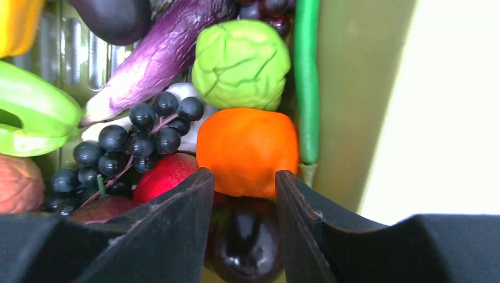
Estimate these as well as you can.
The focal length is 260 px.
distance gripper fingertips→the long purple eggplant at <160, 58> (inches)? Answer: 4.1 inches
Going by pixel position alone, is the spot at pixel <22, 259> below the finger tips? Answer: yes
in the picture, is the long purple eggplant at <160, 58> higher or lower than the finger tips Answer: higher
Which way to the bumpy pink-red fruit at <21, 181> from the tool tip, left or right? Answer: left
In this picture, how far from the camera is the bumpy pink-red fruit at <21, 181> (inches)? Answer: 6.6 inches
